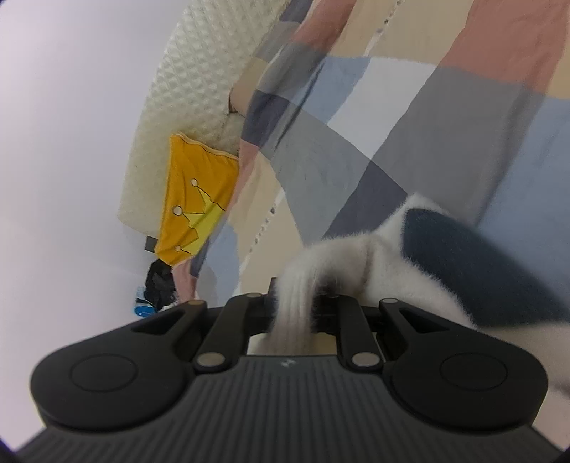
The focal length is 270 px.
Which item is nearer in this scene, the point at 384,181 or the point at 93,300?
the point at 384,181

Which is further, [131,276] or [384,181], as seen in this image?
[131,276]

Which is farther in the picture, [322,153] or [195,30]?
[195,30]

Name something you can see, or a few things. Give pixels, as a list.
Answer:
- pale wall [64,142]

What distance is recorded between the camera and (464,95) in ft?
0.687

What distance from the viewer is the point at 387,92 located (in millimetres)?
335

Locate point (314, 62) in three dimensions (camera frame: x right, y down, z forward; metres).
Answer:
(0.062, -0.410, 0.598)

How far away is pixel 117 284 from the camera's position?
1.393 m

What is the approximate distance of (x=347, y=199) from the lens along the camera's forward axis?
1.117ft

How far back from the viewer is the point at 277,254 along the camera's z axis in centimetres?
47.9

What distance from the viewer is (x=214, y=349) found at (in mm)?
61

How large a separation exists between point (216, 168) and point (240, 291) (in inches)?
21.39

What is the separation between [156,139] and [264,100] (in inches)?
23.40

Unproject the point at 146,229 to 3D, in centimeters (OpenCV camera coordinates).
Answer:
(-75.5, 4.8, 124.7)

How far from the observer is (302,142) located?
0.541 m

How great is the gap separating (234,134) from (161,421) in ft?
3.556

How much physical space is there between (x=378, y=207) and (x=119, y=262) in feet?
5.651

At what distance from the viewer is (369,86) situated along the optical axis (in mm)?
384
